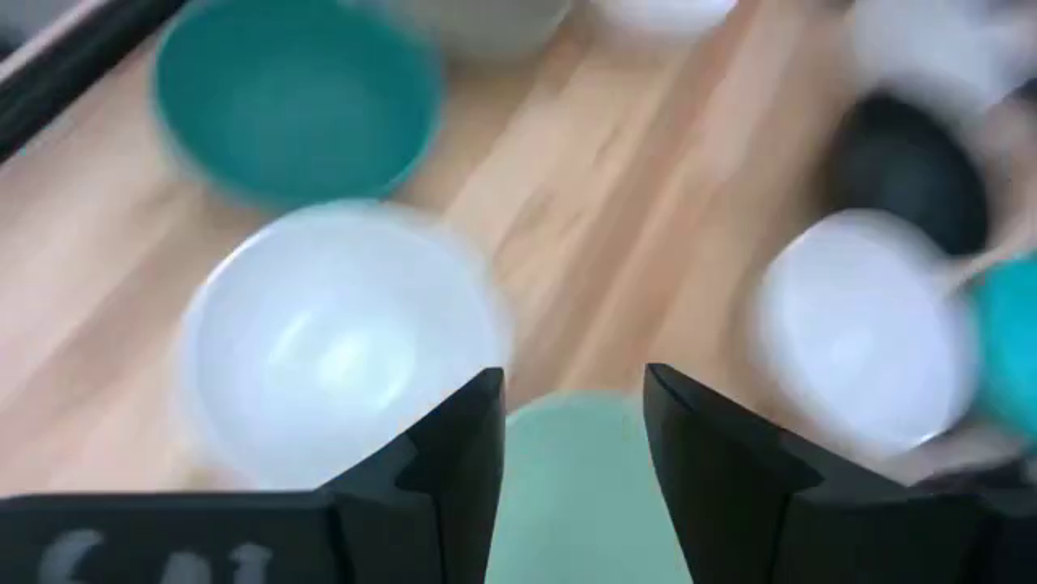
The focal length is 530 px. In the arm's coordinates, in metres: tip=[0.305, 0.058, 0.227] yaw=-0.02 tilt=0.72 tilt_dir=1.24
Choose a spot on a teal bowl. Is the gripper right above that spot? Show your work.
Teal bowl: pixel (300, 86)
Going straight down, the gripper lands at: (444, 448)
Gap right in the picture ≈ -0.107 m
Gap up in the picture ≈ 0.224 m
Picture right, in the arm's axes = (cos(yaw), sin(yaw)) = (cos(-0.02), sin(-0.02)) = (1.000, -0.020)
Picture up, in the arm's axes = (-sin(yaw), cos(yaw)) = (0.020, 1.000)
Move = gap right × picture right + gap up × picture up = -0.107 × (1.000, -0.020) + 0.224 × (0.020, 1.000) = (-0.103, 0.226) m
Target = tip + move = (0.305, 0.058) + (-0.103, 0.226) = (0.202, 0.284) m
Length of the move = √((-0.103)² + 0.226²) = 0.248 m
Lined up (within 0.02 m)? 0.248 ≥ 0.02, so no
